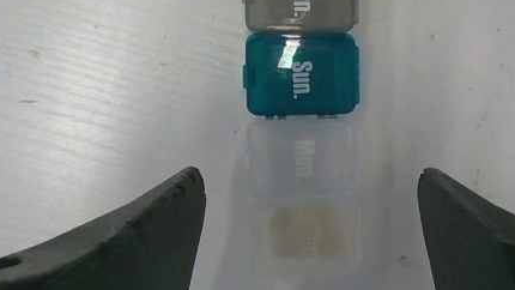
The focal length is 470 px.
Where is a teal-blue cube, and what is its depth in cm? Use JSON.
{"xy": [295, 73], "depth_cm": 16.2}
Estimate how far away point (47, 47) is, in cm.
17.3
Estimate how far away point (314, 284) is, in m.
0.19
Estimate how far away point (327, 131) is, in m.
0.19
